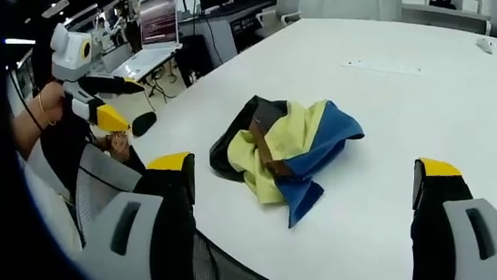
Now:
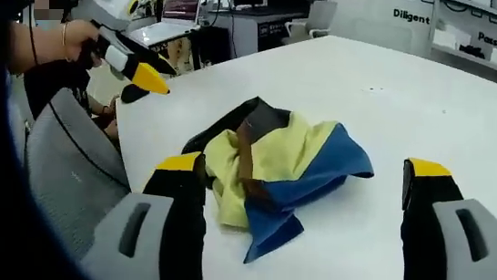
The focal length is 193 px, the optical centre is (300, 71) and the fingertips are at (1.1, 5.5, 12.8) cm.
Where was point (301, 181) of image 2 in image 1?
[311, 152]
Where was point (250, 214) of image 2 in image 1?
[282, 189]
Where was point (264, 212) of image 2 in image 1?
[291, 185]
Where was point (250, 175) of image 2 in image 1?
[271, 159]
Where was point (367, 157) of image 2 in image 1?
[356, 122]
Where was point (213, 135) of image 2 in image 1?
[231, 137]
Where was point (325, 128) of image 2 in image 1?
[318, 107]
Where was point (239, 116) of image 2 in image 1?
[247, 116]
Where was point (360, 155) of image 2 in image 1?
[350, 122]
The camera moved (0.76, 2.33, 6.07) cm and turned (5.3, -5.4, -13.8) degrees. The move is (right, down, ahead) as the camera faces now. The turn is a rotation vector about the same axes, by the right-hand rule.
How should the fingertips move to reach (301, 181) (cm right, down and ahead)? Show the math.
Match in image 1: (311, 152)
Lens distortion: too large to triangulate
Estimated depth ≈ 17.7 cm
Right of the camera ≈ 0.1 cm
Down from the camera ≈ 11.4 cm
Offset = (right, down, depth) − fingertips = (0.1, 11.4, 17.7) − (1.1, 5.5, 12.8) = (-1.0, 5.9, 4.9) cm
If I closed now, would that point be between the fingertips? no
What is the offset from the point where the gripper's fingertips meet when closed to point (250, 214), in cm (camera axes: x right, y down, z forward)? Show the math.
Match in image 1: (282, 189)
Lens distortion: too large to triangulate
Estimated depth ≈ 15.9 cm
Right of the camera ≈ -5.3 cm
Down from the camera ≈ 15.3 cm
Offset = (right, down, depth) − fingertips = (-5.3, 15.3, 15.9) − (1.1, 5.5, 12.8) = (-6.4, 9.8, 3.1) cm
If I closed now, would that point be between the fingertips? no
